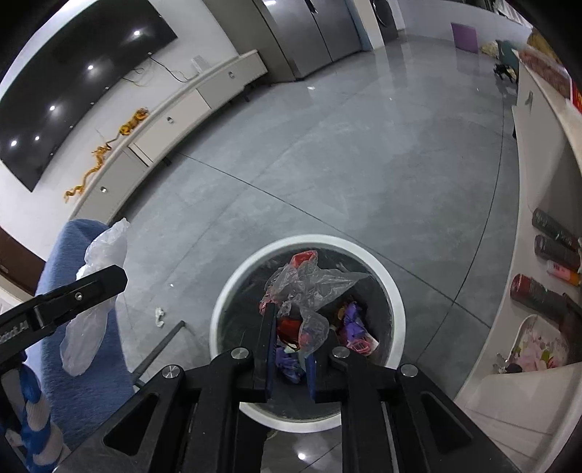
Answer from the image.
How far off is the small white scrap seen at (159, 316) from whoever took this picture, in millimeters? 709mm
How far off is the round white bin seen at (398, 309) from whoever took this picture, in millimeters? 212mm
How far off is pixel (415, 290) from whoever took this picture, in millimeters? 443mm
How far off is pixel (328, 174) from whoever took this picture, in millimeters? 711mm
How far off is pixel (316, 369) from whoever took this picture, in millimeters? 75mm
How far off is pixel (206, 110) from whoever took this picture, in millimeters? 1257mm
